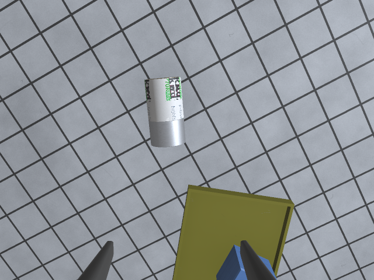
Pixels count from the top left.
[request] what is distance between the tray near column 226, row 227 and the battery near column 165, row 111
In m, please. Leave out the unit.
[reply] 0.144
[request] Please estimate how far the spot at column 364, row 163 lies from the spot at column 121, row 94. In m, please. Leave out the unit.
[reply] 0.255
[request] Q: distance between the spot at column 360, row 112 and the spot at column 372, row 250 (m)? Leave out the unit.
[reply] 0.153
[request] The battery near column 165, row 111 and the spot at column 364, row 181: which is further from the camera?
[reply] spot at column 364, row 181
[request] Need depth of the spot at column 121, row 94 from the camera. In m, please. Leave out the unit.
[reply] 0.299
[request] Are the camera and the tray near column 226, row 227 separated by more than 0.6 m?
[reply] no
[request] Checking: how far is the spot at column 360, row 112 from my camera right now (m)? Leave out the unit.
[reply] 0.303
